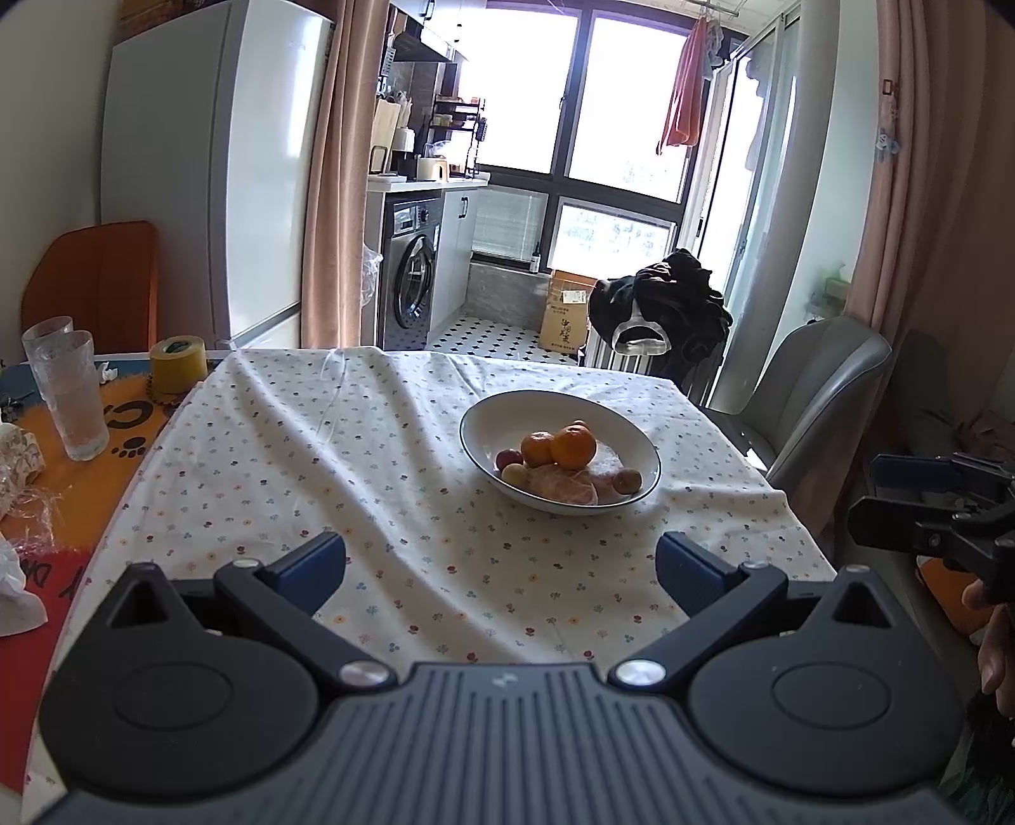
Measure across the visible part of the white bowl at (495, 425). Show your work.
Real span ~ 20.2 cm
Edge pixels: (460, 428), (658, 479)
Span in the image = sqrt((658 - 460)**2 + (479 - 428)**2) = 204 px
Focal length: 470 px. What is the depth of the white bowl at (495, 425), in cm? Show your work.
Distance from the camera = focal length * real span / span in the image = 470 * 20.2 / 204 = 46.5 cm
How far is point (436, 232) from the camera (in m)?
2.157
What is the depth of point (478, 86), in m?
2.465
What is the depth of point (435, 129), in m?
2.529
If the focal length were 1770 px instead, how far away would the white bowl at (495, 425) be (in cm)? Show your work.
Distance from the camera = focal length * real span / span in the image = 1770 * 20.2 / 204 = 175.3 cm
